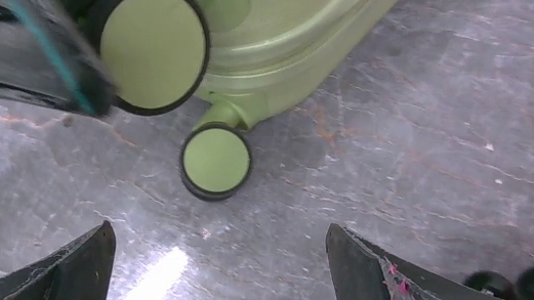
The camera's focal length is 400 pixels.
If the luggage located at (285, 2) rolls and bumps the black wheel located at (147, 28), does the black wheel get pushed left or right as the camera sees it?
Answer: left
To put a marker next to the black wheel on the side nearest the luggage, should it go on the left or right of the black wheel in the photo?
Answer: right
